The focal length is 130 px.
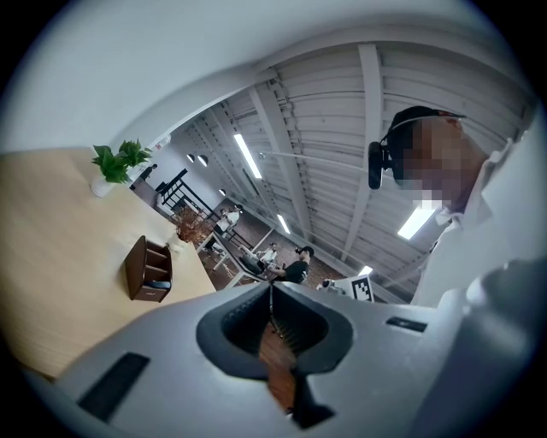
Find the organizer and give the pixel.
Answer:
(146, 269)

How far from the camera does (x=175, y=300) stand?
33.3 centimetres

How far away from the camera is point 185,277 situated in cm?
48.9

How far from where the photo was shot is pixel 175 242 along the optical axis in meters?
0.567

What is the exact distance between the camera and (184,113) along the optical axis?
82.7cm

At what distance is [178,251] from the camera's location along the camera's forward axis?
59.5 cm

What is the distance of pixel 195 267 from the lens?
63.4 centimetres
